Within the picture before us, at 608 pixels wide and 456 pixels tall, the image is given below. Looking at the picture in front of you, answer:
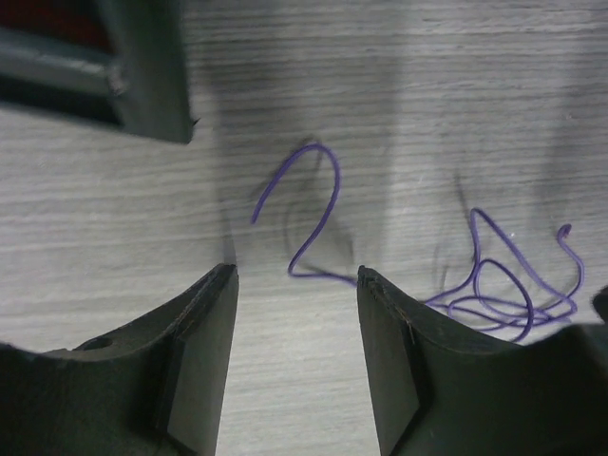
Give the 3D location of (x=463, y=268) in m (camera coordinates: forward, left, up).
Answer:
(0.168, -0.071, -0.017)

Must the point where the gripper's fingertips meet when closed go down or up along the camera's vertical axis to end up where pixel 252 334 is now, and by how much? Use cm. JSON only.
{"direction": "down", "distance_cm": 3.1}

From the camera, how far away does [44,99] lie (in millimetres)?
82

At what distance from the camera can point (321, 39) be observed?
0.374ft

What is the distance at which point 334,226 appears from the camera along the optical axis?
14.9 centimetres

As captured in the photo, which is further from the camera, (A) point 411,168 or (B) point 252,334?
(B) point 252,334

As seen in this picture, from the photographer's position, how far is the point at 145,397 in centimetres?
6.3

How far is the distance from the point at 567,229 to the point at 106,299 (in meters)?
0.201

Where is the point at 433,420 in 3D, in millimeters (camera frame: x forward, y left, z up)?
(68, -24, -35)

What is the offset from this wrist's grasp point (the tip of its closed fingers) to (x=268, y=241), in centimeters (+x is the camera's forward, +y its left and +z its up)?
(0.0, 1.1, 1.4)

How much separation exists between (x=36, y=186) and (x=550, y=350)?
0.151 m

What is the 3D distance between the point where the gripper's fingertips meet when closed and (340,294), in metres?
0.029

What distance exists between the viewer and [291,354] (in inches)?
7.27

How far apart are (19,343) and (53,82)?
0.458 ft

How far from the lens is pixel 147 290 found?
0.509ft

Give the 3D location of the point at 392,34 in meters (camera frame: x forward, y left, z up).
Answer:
(0.116, -0.027, 0.061)

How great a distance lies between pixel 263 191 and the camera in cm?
13.8

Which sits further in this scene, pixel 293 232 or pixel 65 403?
pixel 293 232

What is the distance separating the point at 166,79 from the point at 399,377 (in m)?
0.082

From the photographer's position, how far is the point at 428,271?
0.166 meters

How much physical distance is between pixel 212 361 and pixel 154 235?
0.190 feet

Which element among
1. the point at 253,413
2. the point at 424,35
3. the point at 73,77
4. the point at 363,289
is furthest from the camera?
the point at 253,413

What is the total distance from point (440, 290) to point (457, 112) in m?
0.082

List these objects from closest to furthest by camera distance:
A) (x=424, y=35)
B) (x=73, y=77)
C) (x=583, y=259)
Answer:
1. (x=73, y=77)
2. (x=424, y=35)
3. (x=583, y=259)

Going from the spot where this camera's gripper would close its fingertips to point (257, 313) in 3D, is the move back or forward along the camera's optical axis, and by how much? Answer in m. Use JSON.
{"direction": "forward", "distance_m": 0.019}

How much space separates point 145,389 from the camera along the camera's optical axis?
0.208 ft

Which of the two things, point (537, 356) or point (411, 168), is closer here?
point (537, 356)
